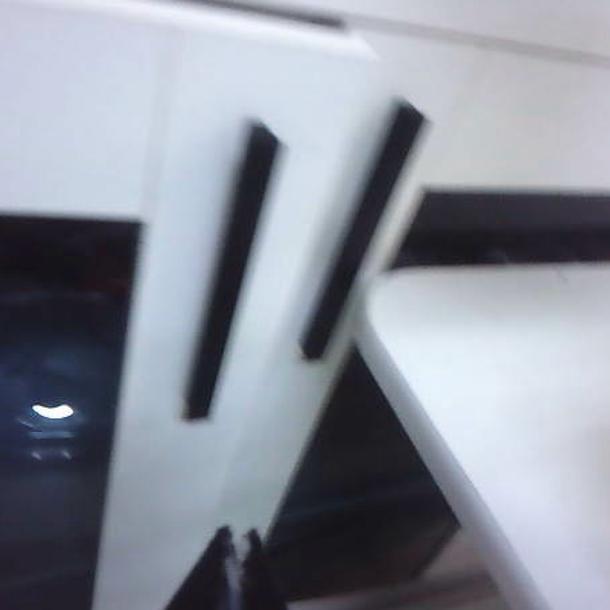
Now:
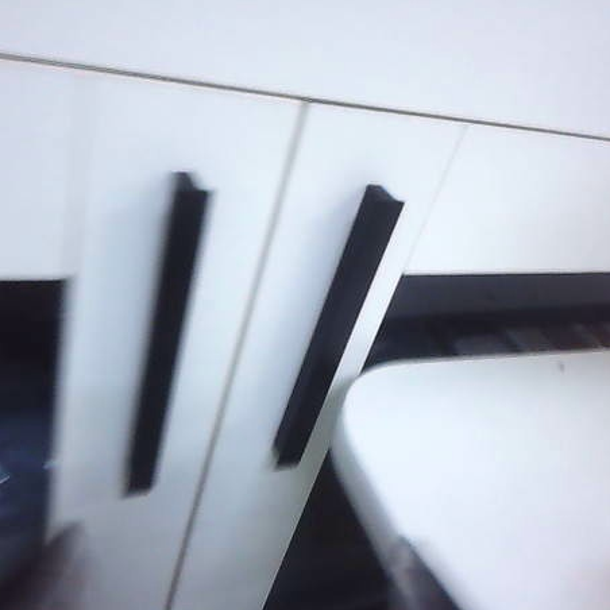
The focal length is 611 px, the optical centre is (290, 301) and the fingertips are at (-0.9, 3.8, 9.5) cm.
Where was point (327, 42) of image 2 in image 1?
out of view
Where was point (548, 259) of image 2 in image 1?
[553, 176]
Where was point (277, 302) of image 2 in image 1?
[312, 213]
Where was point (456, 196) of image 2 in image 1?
[475, 114]
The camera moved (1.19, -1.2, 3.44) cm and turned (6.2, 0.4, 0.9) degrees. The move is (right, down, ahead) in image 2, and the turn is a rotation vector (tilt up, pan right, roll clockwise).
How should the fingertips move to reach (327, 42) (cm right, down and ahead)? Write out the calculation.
In image 1: out of view, so can't triangulate
Depth by eye: about 19.3 cm
Right of the camera = (x - centre x) * depth / focal length = (327 - 290) * 19.3 / 611 = 1.2 cm
Down from the camera = (y - centre y) * depth / focal length = (42 - 301) * 19.3 / 611 = -8.2 cm
Offset = (right, down, depth) - fingertips = (1.2, -8.2, 19.3) - (-0.9, 3.8, 9.5) = (2.1, -12.0, 9.8) cm
If I closed now, would that point be between the fingertips? no
